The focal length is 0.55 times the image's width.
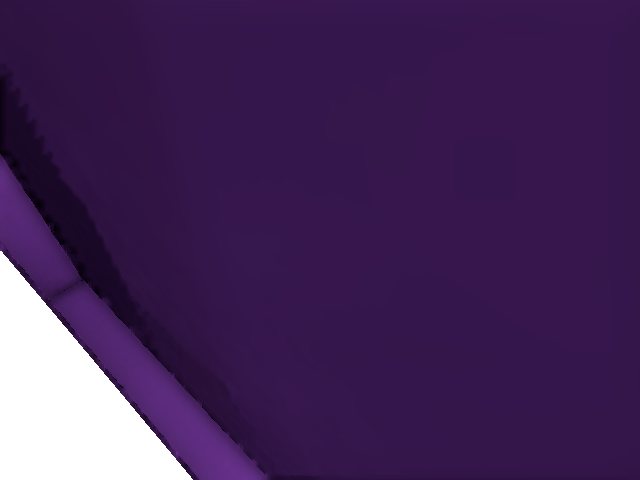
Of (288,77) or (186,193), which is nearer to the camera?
(288,77)

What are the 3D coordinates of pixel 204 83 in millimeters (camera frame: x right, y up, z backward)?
(-38, 51, -117)

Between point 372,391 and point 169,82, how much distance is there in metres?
0.151

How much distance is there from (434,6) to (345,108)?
0.095 feet

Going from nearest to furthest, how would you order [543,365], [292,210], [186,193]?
1. [543,365]
2. [292,210]
3. [186,193]

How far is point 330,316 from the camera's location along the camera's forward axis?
0.485 ft

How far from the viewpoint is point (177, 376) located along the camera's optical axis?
612mm

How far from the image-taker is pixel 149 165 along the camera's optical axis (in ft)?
0.609

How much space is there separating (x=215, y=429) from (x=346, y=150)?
25.07 inches

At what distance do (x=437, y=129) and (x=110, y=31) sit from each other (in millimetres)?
136

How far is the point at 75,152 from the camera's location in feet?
0.865

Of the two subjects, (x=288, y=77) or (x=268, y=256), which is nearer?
(x=288, y=77)

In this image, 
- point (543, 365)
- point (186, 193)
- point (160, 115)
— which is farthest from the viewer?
point (186, 193)

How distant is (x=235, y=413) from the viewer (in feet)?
1.416

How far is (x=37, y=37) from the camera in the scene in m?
0.190

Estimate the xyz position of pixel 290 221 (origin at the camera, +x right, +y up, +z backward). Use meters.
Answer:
(-0.011, 0.007, -0.129)

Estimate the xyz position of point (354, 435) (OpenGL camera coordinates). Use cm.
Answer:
(2.0, -11.2, -20.6)

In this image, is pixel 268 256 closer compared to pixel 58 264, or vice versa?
pixel 268 256

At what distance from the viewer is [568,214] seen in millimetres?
67

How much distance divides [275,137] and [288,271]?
0.061 meters

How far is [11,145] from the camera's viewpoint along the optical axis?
430 mm

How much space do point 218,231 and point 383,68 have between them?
122 mm

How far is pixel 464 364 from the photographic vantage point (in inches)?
4.31
